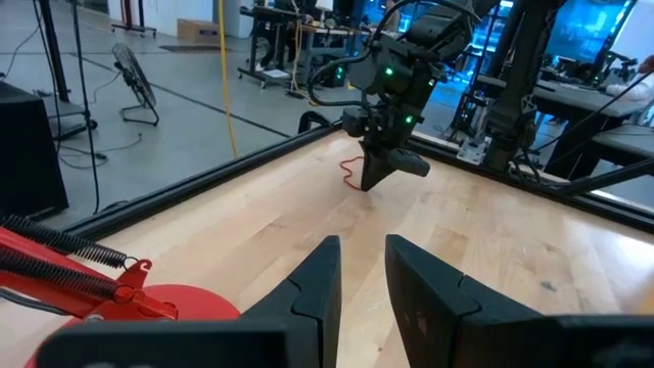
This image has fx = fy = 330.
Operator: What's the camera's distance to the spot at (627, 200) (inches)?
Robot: Approximately 27.6 in
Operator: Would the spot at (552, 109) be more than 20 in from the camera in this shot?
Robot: Yes
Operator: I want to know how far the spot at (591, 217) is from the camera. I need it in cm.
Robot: Approximately 62.6 cm
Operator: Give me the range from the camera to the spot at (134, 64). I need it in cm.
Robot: Approximately 257.4 cm
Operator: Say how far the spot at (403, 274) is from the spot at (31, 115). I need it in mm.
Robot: Approximately 1825 mm
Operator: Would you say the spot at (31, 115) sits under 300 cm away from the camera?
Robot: Yes
